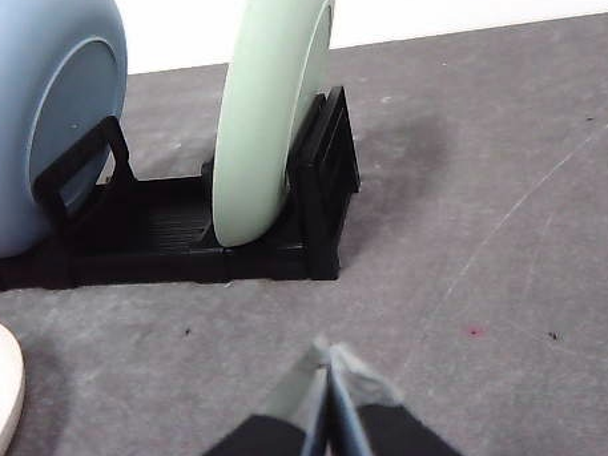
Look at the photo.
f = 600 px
the spot at <112, 270> depth (from camera) (inches) = 15.6
the spot at <538, 124> depth (from camera) (inches) = 18.8
distance camera to the spot at <208, 148> (inches) = 22.6
camera depth of the spot at <92, 234> (inches) = 16.9
the spot at <544, 16> camera depth (inches) = 27.3
the spot at <92, 5> observed depth (inches) = 14.9
the spot at <487, 33> z-depth (inches) = 27.2
3D distance between the spot at <112, 270> and the spot at <208, 148> (inches) = 8.2
